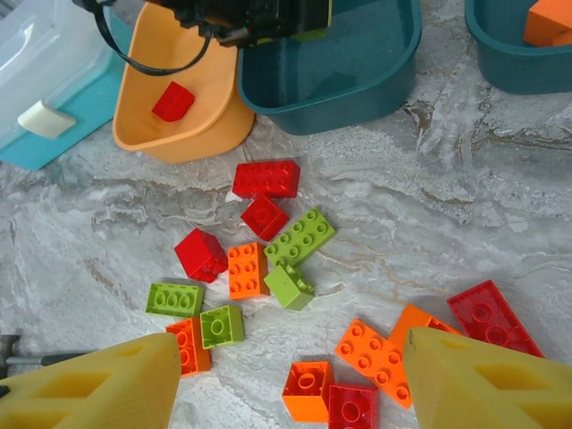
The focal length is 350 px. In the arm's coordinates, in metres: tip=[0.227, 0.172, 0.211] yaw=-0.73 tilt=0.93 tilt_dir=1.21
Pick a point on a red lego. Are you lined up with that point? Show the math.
Red lego: at (172, 101)
Where the gripper would land if it went straight down: (408, 353)
Offset right in the image ≈ -0.229 m
Offset up in the image ≈ 0.292 m
Image right, in the arm's axes = (cos(yaw), sin(yaw)) = (cos(-0.73), sin(-0.73)) = (0.745, -0.667)
Image up, in the arm's axes = (-sin(yaw), cos(yaw)) = (0.667, 0.745)
Move = offset right × image right + offset up × image up = -0.229 × (0.745, -0.667) + 0.292 × (0.667, 0.745) = (0.024, 0.370) m
Goal = tip + move = (0.227, 0.172) + (0.024, 0.370) = (0.251, 0.542) m
Length of the move = √(0.024² + 0.370²) = 0.371 m
Lined up (within 0.02 m)? 0.371 ≥ 0.02, so no
